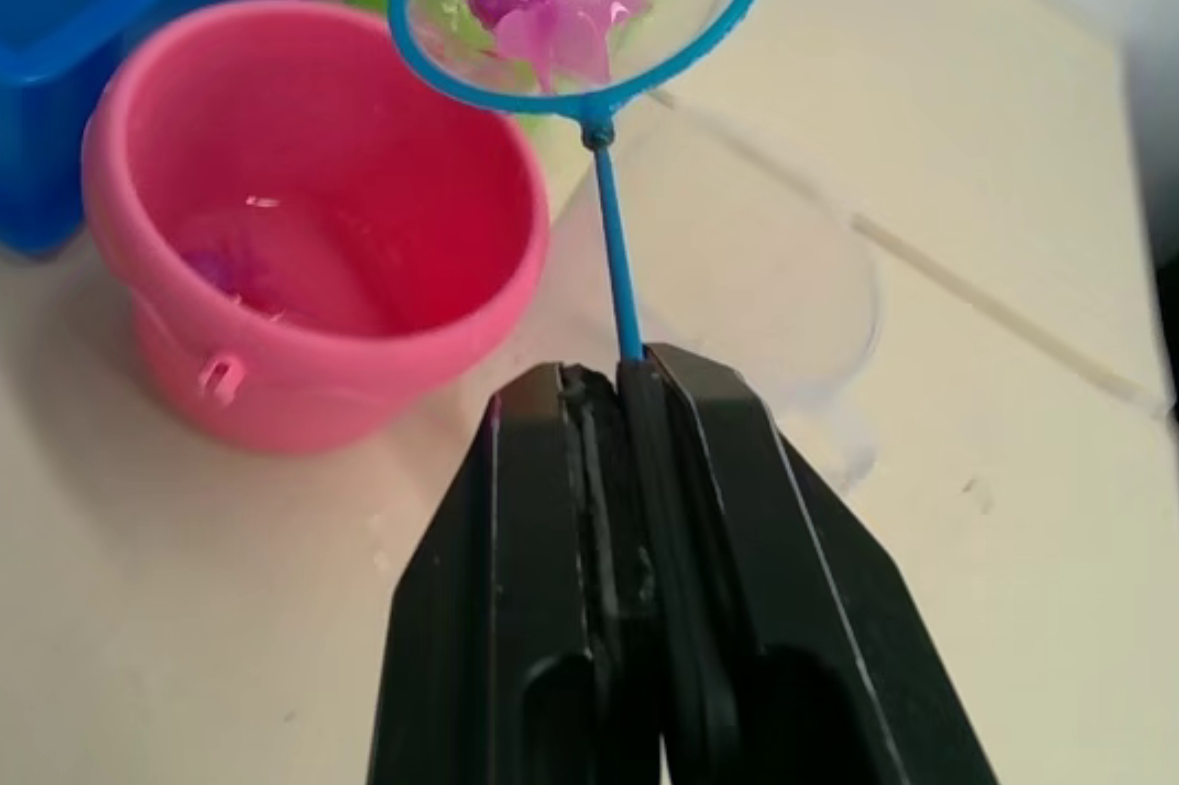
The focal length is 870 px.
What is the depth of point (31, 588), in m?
0.214
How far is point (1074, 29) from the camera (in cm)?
66.2
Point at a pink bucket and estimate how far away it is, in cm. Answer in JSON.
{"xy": [322, 229], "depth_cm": 27.7}
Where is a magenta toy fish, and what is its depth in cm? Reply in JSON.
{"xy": [542, 25], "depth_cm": 18.1}
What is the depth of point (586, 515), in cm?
6.5
